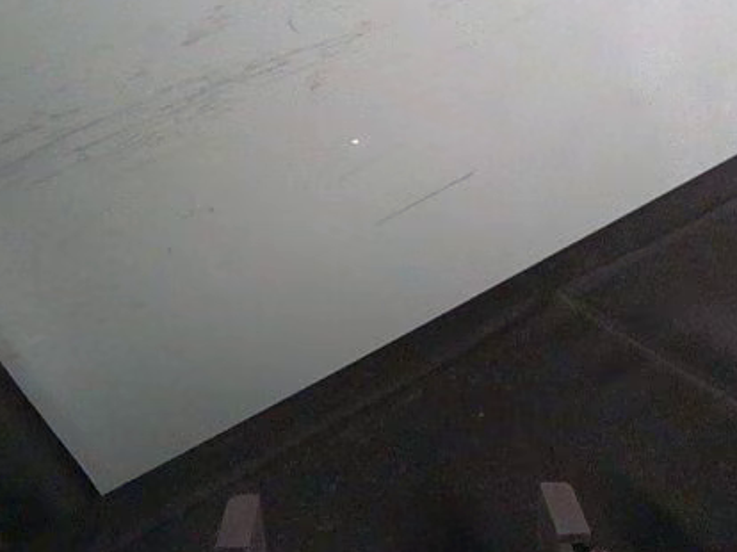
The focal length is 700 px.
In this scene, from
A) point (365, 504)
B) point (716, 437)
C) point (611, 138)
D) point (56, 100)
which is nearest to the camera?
point (716, 437)

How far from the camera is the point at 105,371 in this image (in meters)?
0.699

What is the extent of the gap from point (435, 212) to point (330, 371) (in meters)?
0.208

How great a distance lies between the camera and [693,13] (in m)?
0.780

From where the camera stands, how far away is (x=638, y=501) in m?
0.289

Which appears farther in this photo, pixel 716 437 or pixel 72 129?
pixel 72 129

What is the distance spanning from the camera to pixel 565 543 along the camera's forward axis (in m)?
0.161

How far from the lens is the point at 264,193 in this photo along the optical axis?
688 mm

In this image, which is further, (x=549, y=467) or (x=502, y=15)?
(x=502, y=15)

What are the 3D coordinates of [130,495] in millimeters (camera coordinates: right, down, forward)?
(-136, 125, 407)

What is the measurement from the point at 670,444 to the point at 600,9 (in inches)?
22.67

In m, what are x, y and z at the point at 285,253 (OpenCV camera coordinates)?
(-0.084, -0.023, 0.718)

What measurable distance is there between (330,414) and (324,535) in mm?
82

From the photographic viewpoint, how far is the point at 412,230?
756mm

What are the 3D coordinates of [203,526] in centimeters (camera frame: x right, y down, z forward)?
(-8.4, 12.7, 36.5)

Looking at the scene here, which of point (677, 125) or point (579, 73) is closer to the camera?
point (579, 73)

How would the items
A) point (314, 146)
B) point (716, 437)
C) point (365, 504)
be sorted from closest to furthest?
point (716, 437), point (365, 504), point (314, 146)

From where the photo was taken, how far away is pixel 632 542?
27.5cm

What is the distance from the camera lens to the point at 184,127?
2.105 feet

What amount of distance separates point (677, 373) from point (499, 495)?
0.348 ft

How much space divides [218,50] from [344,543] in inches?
18.25

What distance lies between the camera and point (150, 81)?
61.8 centimetres

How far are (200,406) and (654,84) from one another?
0.623m
